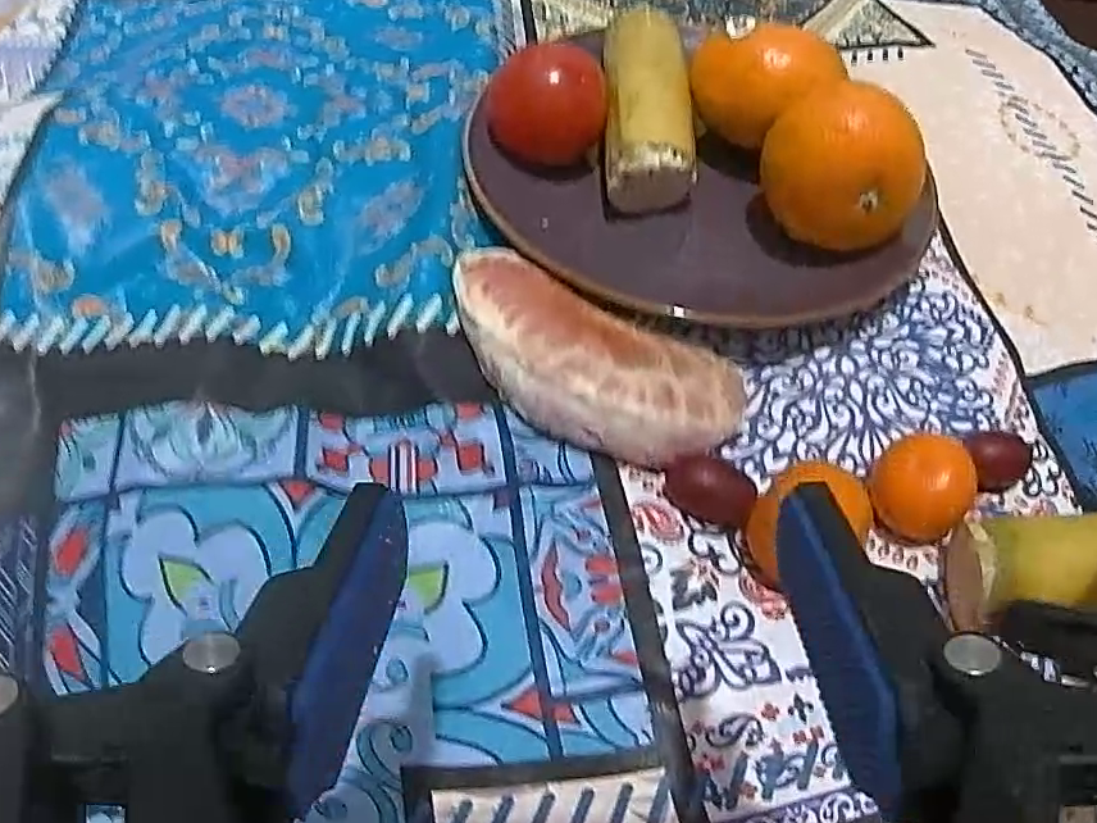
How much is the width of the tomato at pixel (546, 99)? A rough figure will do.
0.05 m.

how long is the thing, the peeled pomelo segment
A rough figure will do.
0.09 m.

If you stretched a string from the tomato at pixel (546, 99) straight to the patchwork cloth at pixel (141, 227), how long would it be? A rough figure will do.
0.16 m.

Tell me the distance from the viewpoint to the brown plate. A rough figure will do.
0.29 m.

